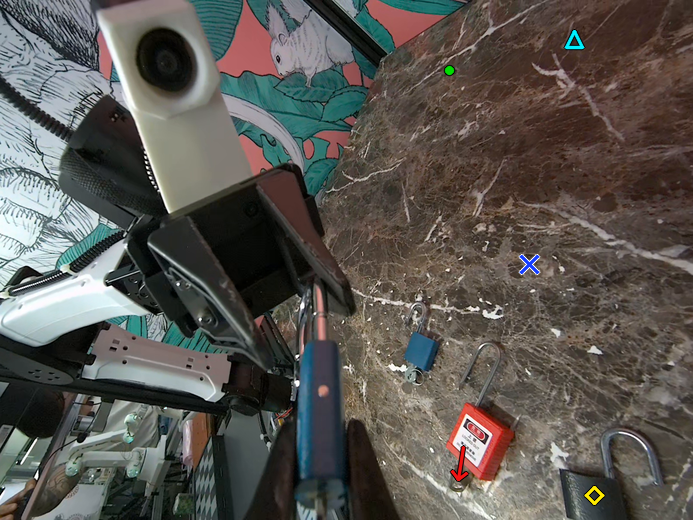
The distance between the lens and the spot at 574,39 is 36.3 centimeters.
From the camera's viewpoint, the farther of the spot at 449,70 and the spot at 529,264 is the spot at 449,70.
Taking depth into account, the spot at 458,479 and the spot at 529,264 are 20.4 centimeters apart.
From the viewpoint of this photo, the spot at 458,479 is 27.9 centimeters away.
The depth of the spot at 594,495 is 20.7 centimeters.
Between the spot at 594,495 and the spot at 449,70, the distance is 55.5 centimeters.
